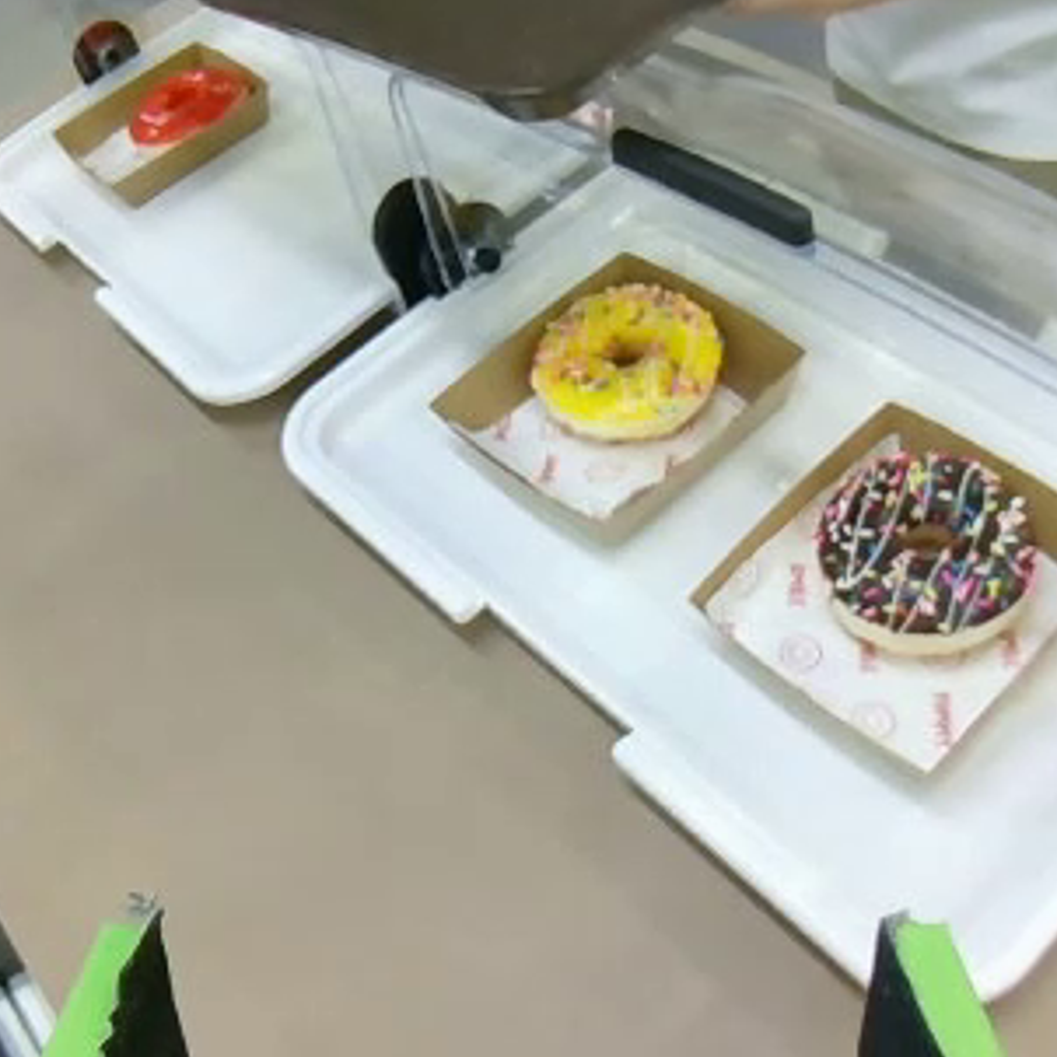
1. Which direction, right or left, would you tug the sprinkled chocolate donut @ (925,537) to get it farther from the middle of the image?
right
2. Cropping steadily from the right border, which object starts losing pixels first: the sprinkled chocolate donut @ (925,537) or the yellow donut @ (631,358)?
the sprinkled chocolate donut
